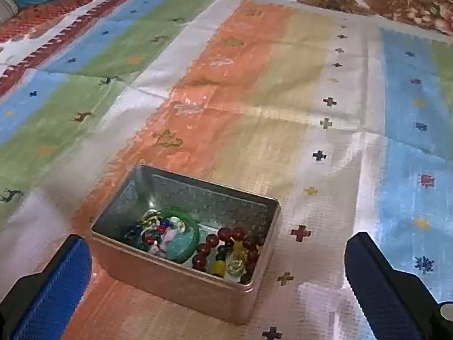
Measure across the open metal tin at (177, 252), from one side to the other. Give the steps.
Physical size: about 11.3 cm
Edge pixels: (161, 298), (203, 181)
Size in the image = sqrt((203 - 161)^2 + (298 - 181)^2) = 124 px
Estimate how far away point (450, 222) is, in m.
0.350
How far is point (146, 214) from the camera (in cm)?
36.5
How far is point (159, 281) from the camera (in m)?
0.281
